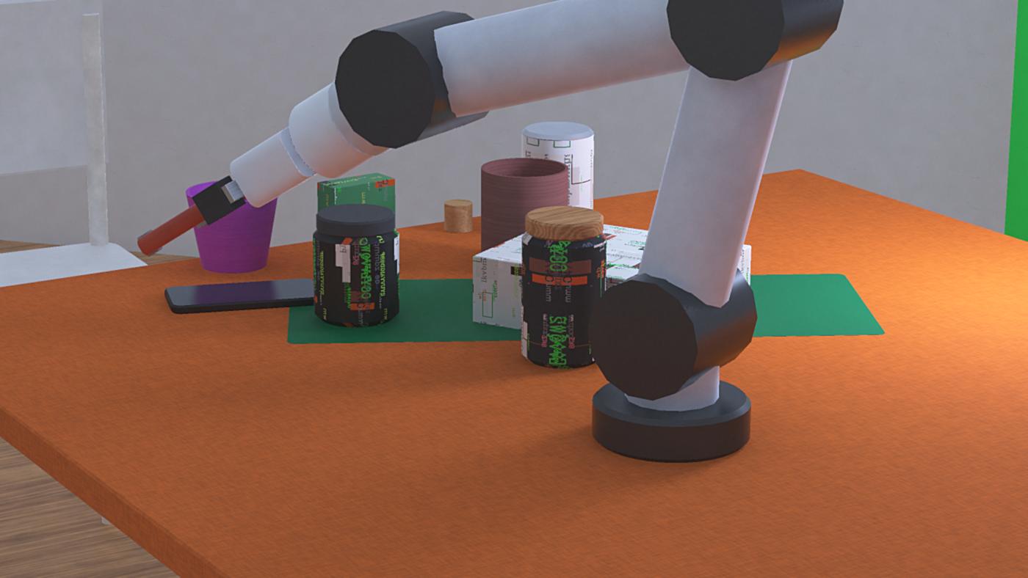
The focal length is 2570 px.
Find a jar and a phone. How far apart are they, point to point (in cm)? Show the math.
Jar: pixel (356, 265), depth ≈ 231.3 cm
Phone: pixel (240, 295), depth ≈ 240.3 cm
Difference in the image plane ≈ 11.7 cm
Depth difference = 240.3 − 231.3 = 9.0 cm
Total distance = √(difference in the image plane² + depth difference²) = √(11.7² + 9.0²) = 14.8 cm
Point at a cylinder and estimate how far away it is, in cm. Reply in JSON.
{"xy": [458, 216], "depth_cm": 265.6}
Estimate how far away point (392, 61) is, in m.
2.03
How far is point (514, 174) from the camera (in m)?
2.56
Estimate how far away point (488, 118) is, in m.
5.36
